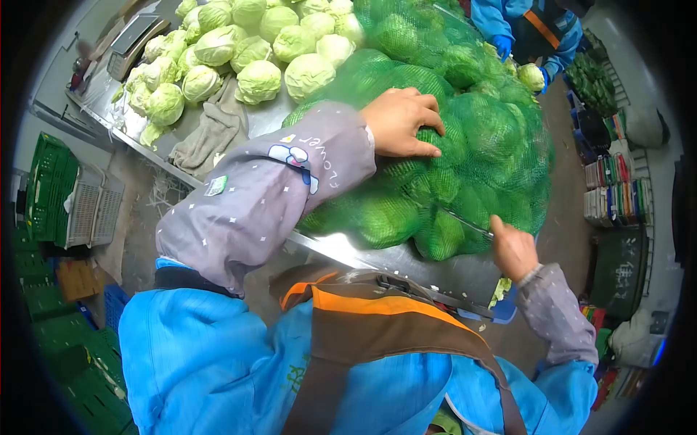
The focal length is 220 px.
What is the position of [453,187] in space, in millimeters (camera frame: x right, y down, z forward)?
(226, -55, 452)

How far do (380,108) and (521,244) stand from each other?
29.8cm

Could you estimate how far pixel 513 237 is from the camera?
28.9cm

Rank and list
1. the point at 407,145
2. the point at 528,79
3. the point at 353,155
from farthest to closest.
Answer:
the point at 528,79, the point at 407,145, the point at 353,155

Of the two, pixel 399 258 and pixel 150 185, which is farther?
pixel 150 185

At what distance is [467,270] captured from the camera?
0.55 meters

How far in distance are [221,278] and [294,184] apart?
100 millimetres

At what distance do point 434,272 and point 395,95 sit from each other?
444 mm

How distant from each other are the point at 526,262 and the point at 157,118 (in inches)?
34.23

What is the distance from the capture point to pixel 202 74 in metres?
0.39

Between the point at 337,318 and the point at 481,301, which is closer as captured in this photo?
the point at 337,318

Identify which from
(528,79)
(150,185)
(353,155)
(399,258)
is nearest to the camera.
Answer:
(353,155)

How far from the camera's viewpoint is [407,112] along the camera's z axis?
0.742ft

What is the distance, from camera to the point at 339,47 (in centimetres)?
45.9

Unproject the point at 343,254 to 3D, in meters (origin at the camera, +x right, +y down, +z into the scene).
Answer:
(-0.015, 0.094, 0.492)

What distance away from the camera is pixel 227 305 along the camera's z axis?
13.3 cm

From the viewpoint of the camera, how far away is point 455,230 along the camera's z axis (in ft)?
1.43

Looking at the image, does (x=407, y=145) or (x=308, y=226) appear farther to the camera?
(x=308, y=226)

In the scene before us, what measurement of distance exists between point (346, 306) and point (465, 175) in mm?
395

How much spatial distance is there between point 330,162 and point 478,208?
0.41 m

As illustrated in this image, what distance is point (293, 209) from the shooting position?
19.6 centimetres

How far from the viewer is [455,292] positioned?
543 millimetres

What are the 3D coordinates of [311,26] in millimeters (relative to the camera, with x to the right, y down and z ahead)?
(-111, -522, 454)
